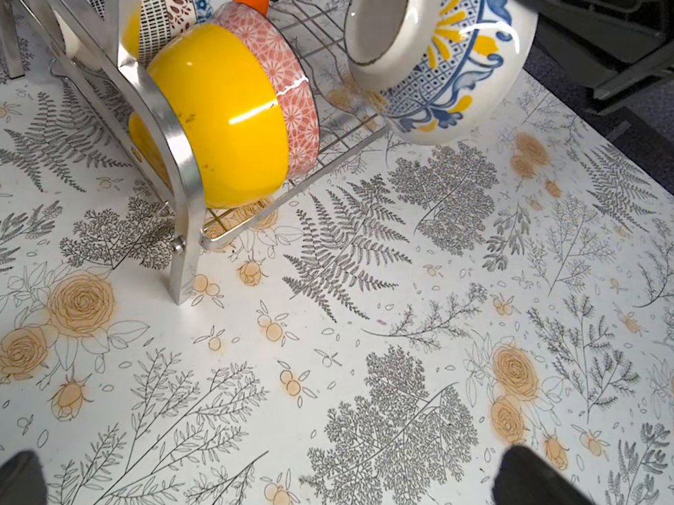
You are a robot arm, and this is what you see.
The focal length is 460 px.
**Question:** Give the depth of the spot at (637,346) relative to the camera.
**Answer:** Roughly 48.0 centimeters.

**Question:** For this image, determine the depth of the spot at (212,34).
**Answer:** Roughly 24.6 centimeters.

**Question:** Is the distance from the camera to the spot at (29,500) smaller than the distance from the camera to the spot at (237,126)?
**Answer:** Yes.

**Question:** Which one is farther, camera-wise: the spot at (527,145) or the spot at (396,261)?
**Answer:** The spot at (527,145).

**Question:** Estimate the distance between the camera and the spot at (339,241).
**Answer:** Roughly 39.5 centimeters.

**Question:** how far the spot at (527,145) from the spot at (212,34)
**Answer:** Roughly 44.7 centimeters.

